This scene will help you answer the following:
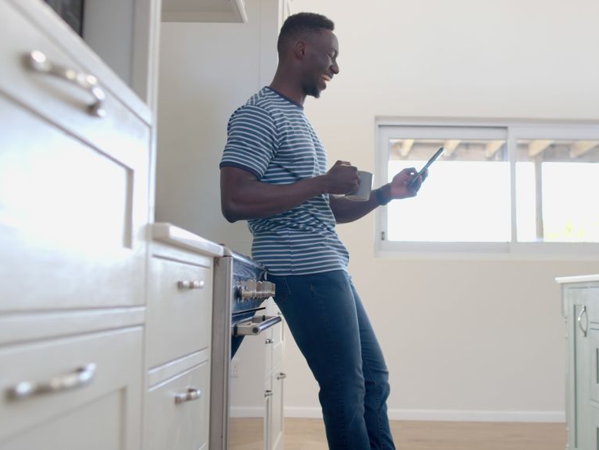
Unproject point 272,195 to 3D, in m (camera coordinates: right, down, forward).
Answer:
(-0.06, -0.06, 1.52)

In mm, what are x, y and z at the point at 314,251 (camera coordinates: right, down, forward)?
(33, 59, 1581)

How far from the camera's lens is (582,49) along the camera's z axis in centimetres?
419

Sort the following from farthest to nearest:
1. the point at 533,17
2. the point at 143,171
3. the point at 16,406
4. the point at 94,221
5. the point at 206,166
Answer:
the point at 533,17 > the point at 206,166 > the point at 143,171 > the point at 94,221 > the point at 16,406

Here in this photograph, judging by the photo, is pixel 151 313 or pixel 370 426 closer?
pixel 151 313

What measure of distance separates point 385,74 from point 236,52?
6.11 ft

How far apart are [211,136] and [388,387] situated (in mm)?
1171

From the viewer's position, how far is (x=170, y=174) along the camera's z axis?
8.18 feet

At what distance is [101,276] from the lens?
88 cm

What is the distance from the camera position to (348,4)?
14.0 ft

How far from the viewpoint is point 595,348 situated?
8.91 feet

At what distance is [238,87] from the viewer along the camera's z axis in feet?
8.29

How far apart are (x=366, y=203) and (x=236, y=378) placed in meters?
0.66

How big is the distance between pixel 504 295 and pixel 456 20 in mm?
1665

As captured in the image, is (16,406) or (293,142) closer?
(16,406)

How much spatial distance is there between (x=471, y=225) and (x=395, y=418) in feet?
4.06

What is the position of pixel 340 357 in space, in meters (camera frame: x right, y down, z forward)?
(0.09, 0.28, 1.50)

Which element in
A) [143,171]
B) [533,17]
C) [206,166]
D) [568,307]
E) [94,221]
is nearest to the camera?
[94,221]

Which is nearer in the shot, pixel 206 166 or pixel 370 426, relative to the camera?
pixel 370 426

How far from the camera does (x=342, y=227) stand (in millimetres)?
4164

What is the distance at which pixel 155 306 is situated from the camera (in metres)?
1.13

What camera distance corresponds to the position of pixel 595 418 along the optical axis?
2.72 m

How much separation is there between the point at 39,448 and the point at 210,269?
796mm
